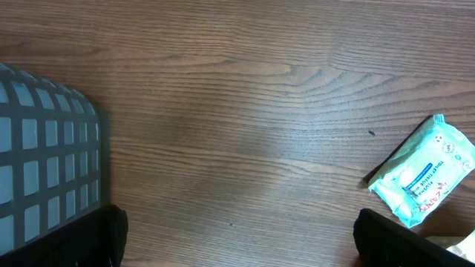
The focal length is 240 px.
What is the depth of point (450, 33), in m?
0.298
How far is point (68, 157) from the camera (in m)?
0.237
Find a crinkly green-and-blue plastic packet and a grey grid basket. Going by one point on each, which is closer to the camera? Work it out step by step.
Crinkly green-and-blue plastic packet: pixel (429, 165), depth ≈ 27.9 cm
Grey grid basket: pixel (52, 182), depth ≈ 21.5 cm
Depths: 21.5 < 27.9
Closer to the camera: grey grid basket
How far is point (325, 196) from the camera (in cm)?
31.4
